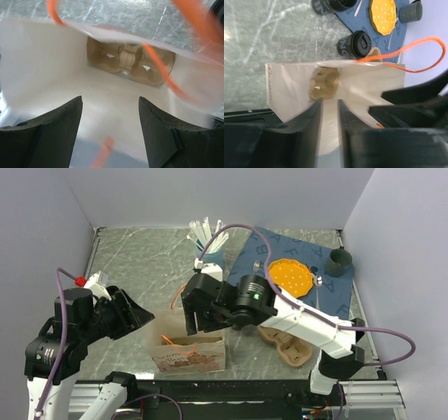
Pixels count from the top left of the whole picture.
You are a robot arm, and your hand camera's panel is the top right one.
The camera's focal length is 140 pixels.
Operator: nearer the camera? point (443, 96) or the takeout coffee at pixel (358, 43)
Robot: Point (443, 96)
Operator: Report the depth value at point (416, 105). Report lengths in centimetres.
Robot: 17.4cm
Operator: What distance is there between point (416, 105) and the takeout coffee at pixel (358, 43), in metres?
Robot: 0.290m
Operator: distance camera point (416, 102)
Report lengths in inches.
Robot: 9.4in
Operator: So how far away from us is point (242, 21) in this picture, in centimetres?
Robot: 31.9cm
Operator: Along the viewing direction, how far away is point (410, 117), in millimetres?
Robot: 179mm
